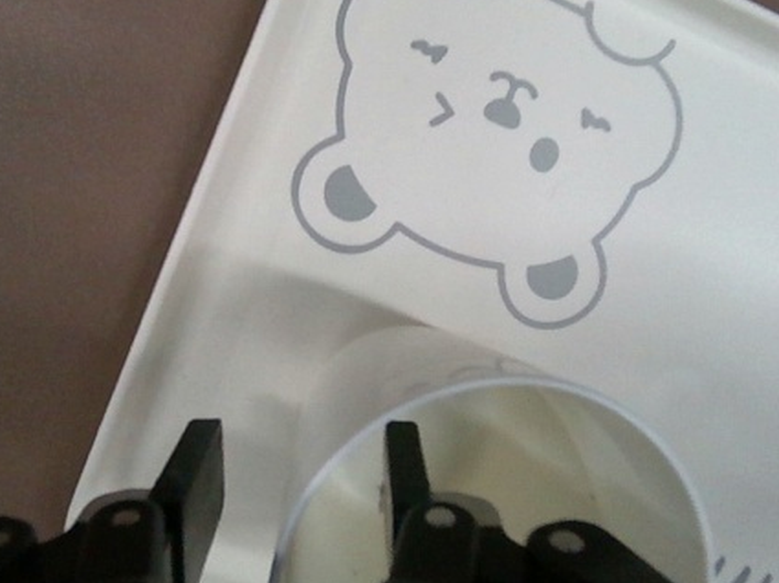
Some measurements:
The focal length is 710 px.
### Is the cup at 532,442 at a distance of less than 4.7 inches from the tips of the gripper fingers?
yep

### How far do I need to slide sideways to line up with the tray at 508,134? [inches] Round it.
right: 2 inches

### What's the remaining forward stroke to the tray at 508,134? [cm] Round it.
4 centimetres

